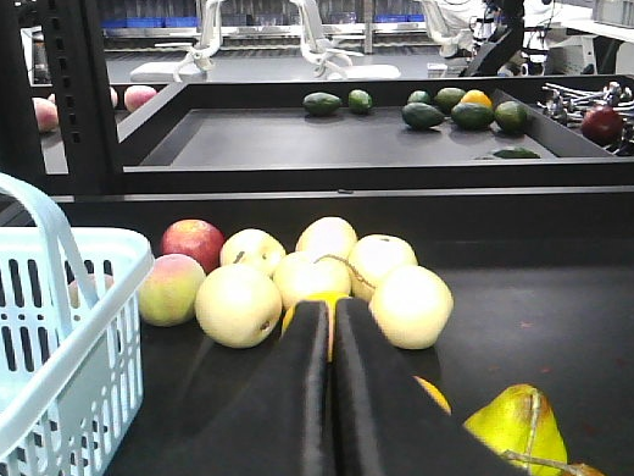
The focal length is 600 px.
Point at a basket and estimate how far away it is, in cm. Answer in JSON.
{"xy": [40, 382], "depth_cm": 32.5}
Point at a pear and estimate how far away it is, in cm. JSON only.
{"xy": [517, 422], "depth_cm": 40.0}
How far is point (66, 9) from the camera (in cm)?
76.1
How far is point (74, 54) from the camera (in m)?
0.78
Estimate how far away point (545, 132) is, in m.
1.24
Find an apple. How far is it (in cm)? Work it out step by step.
Location: (238, 304)
Opposite edges: (204, 281), (271, 331)
Apparent span = sqrt((271 - 204)^2 + (331 - 281)^2) = 84 px
Real span: about 8.3 cm
Distance = focal length * real span / apparent span = 600 * 8.3 / 84 = 59.3 cm
